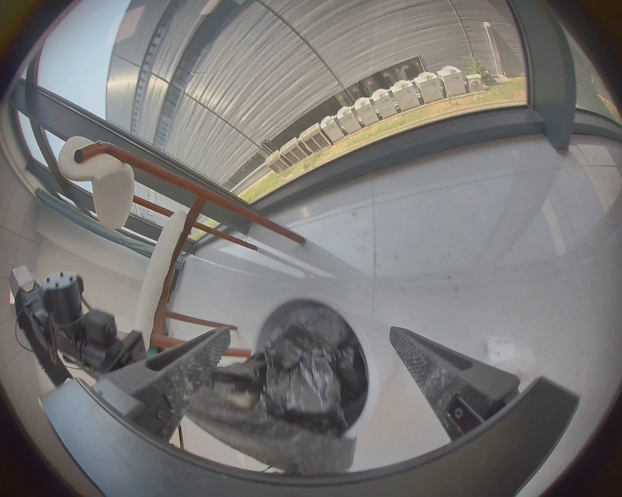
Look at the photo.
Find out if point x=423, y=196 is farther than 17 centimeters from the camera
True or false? true
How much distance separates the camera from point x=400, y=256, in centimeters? 39.8
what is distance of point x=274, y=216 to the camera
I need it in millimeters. 872
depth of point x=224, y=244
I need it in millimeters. 1229
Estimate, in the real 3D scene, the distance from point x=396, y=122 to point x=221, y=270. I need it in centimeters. 126.2
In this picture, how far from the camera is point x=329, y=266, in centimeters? 53.2
